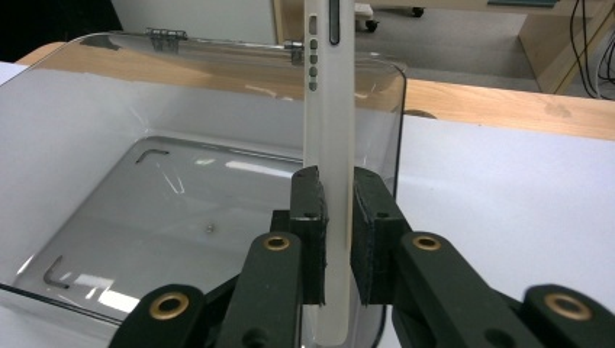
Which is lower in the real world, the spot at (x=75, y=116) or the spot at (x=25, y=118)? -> the spot at (x=75, y=116)
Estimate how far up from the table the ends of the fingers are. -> 108 millimetres
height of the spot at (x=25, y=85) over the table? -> 93 millimetres
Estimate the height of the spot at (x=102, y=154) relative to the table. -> 15 millimetres
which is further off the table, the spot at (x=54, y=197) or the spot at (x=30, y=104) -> the spot at (x=30, y=104)
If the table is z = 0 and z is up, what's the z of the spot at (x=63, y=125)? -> 58 millimetres
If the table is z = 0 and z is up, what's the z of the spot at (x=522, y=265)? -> 0 millimetres
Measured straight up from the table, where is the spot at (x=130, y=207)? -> 0 millimetres
